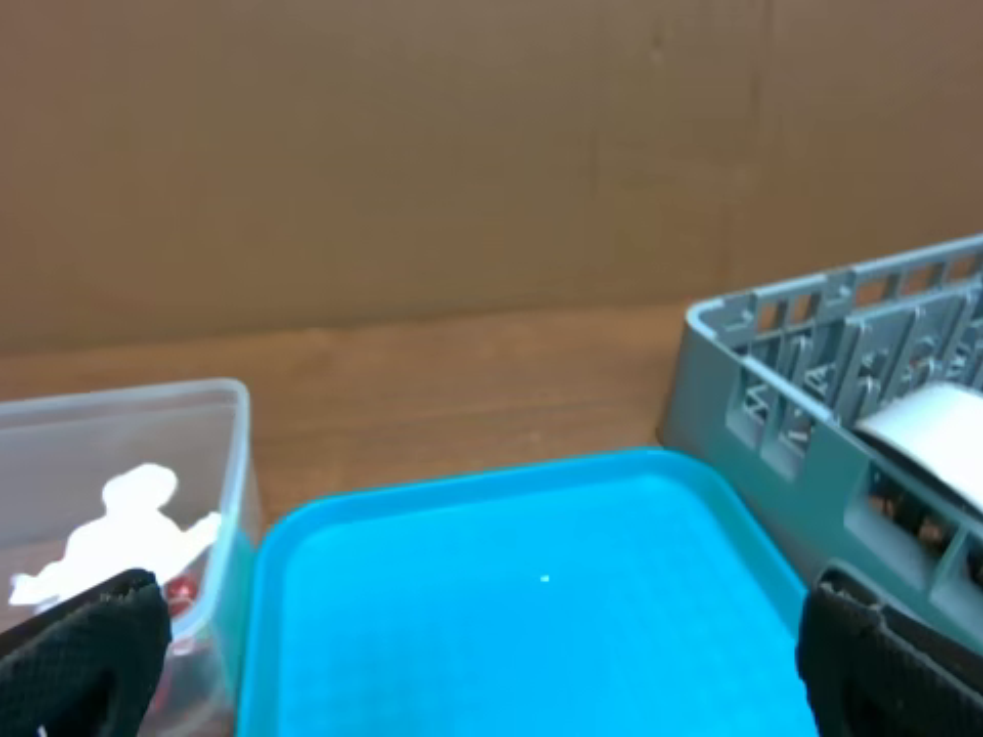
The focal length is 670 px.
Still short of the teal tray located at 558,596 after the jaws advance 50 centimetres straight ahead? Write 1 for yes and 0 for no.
0

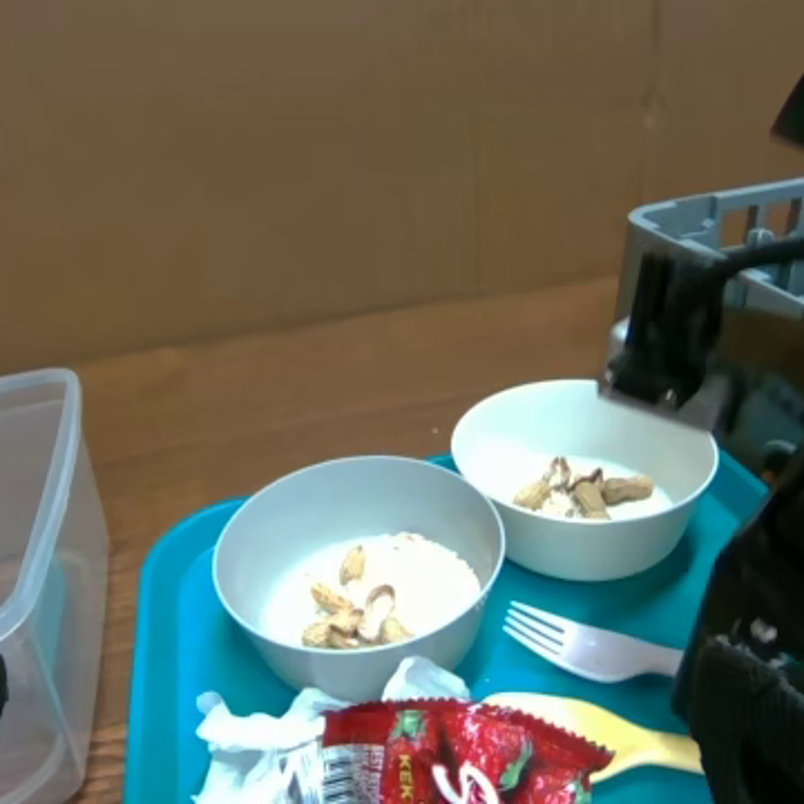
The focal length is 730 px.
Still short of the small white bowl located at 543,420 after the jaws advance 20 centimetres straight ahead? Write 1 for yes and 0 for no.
1

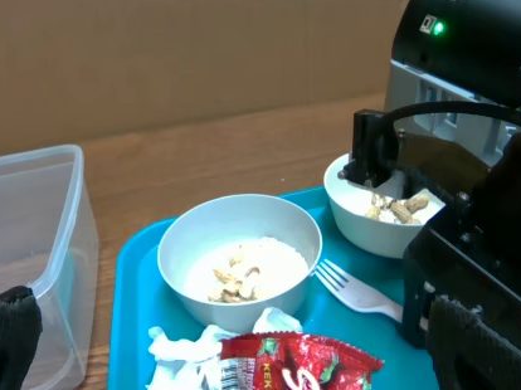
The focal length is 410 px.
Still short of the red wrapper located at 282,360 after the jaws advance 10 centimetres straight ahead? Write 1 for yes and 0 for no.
0

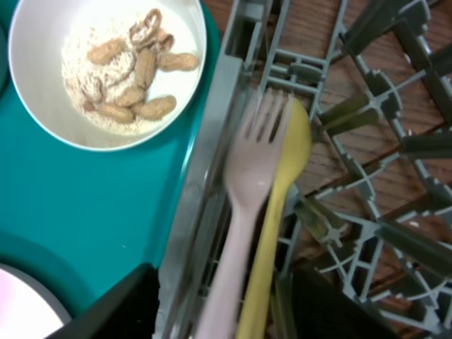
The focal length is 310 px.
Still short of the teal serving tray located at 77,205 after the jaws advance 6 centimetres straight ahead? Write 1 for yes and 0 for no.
1

